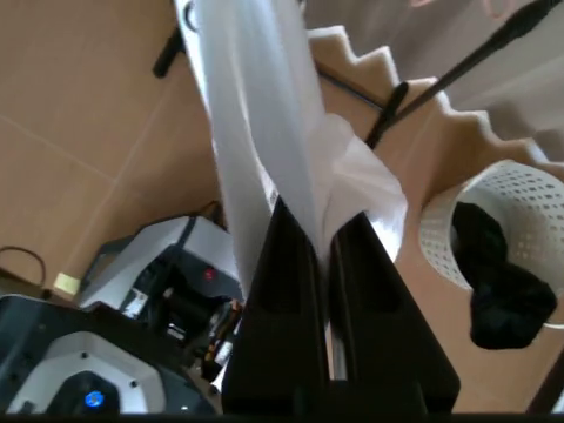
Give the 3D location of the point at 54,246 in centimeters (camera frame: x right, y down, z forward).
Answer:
(-78.7, 12.1, 133.1)

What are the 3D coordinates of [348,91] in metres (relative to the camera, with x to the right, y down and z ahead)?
(0.233, -0.419, 1.330)

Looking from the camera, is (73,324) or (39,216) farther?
(39,216)

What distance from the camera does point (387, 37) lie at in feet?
3.95

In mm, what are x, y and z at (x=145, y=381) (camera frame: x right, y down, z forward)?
(-146, 183, 410)

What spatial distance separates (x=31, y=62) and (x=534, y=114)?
1626 mm

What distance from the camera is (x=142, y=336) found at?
18.31 inches

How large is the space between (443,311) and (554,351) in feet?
1.43

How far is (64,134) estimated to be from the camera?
1.32 m

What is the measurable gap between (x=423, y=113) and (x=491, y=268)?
587 millimetres

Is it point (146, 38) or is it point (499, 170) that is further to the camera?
point (146, 38)

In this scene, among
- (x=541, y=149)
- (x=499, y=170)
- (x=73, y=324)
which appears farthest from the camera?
(x=541, y=149)

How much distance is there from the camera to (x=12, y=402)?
402 millimetres

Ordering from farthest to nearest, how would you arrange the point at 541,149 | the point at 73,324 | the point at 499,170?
the point at 541,149, the point at 499,170, the point at 73,324

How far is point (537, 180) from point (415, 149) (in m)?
0.40

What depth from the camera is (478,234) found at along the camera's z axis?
4.308 feet

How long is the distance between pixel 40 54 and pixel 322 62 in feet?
3.19

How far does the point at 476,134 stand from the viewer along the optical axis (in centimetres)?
134.4

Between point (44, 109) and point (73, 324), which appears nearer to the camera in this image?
point (73, 324)

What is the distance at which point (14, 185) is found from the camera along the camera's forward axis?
1321 mm

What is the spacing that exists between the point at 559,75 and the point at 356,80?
0.61 m

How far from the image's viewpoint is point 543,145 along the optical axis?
1.26 metres

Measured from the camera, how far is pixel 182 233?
1.07 meters
